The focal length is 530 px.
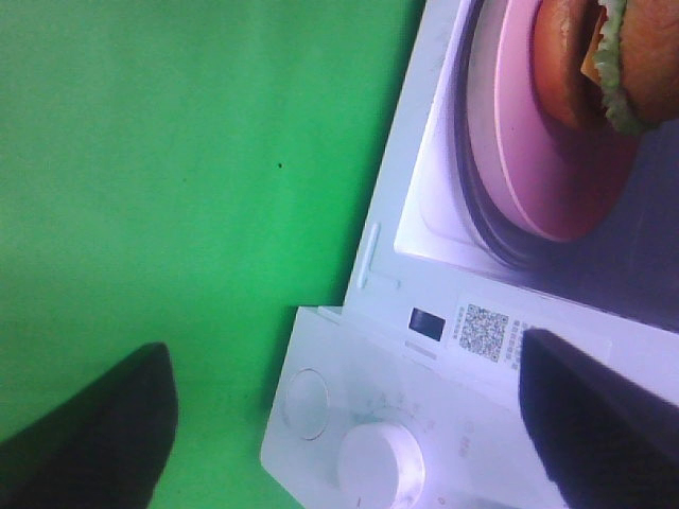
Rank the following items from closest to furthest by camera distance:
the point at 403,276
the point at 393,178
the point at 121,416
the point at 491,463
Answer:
1. the point at 121,416
2. the point at 491,463
3. the point at 403,276
4. the point at 393,178

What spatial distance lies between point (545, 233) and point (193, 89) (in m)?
0.23

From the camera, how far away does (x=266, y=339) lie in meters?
0.31

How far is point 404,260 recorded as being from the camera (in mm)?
267

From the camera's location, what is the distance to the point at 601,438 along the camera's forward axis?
0.09 metres

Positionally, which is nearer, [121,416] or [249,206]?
[121,416]

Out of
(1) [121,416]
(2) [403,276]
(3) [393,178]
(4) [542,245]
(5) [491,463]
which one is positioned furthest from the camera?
(4) [542,245]

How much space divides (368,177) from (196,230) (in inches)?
4.90

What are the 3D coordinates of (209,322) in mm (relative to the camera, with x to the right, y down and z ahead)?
(-70, 46, 283)

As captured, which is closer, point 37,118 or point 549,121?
point 37,118

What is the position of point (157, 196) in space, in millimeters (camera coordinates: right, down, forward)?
(-84, -18, 245)

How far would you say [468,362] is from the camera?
218mm

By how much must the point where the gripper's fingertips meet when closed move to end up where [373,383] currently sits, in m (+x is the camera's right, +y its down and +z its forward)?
(0.015, 0.038, 0.128)

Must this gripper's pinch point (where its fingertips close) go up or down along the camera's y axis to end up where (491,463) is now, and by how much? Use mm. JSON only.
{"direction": "down", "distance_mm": 55}

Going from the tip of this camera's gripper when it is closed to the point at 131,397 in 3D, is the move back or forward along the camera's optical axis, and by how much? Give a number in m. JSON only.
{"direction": "back", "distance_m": 0.021}

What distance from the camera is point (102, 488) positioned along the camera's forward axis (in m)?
0.09

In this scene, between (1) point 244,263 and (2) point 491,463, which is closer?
(2) point 491,463

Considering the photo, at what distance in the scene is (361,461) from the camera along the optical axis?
22.7 centimetres

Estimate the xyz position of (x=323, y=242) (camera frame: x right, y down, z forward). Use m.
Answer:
(-0.011, 0.004, 0.326)

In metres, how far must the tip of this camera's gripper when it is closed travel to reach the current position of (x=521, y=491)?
0.11

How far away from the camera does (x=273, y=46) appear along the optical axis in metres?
0.28

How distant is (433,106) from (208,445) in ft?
0.76

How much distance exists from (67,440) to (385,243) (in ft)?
0.77

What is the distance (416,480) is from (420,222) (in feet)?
0.48

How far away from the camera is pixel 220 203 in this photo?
270 mm

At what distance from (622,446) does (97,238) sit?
21.3 centimetres

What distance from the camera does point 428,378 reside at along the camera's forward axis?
0.23 meters
